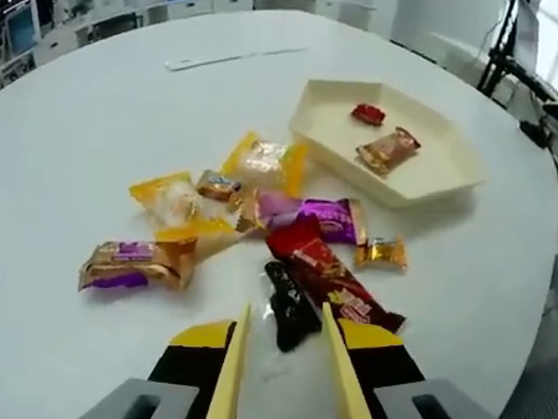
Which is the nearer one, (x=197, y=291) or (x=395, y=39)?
(x=197, y=291)

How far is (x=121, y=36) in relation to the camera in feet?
2.02

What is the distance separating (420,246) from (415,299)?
4.8cm

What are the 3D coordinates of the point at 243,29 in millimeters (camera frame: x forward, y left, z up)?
(597, 99, 495)

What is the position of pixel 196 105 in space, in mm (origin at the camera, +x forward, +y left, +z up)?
(294, 102, 127)

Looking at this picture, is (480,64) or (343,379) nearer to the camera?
(343,379)

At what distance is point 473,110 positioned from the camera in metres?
0.42

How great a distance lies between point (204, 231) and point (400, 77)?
0.49 metres

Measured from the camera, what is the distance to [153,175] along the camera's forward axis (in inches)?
8.34

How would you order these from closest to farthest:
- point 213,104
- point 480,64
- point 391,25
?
point 213,104
point 480,64
point 391,25

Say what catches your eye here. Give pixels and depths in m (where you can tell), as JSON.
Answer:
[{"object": "cream tray", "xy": [450, 171], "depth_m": 0.244}, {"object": "round white tabletop", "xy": [26, 190]}, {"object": "black packet", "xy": [290, 304], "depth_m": 0.142}]

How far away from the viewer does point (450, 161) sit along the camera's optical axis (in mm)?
252

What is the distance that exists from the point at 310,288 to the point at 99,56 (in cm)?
73.8

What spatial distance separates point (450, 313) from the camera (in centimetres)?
14.9

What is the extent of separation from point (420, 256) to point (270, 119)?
0.21 meters

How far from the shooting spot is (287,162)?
7.73 inches

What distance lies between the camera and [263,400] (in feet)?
0.37

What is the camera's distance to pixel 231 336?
8.9 cm
